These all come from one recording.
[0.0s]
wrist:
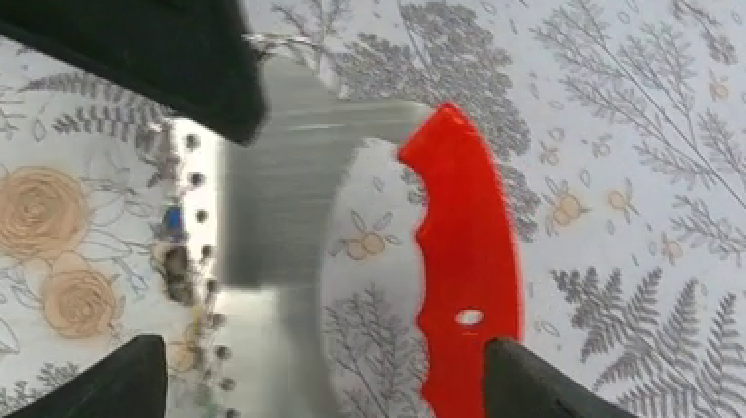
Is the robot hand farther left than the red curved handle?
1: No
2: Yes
2
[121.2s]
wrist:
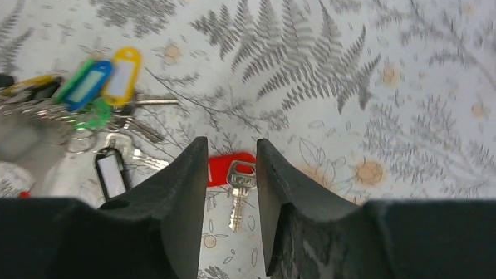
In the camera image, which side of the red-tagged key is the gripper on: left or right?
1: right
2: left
1
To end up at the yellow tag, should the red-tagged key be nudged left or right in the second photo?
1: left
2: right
1
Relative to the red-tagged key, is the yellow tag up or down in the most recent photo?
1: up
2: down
1
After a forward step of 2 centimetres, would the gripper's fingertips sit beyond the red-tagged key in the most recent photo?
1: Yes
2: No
2
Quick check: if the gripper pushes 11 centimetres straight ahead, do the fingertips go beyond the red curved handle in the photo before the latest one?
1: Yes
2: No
1
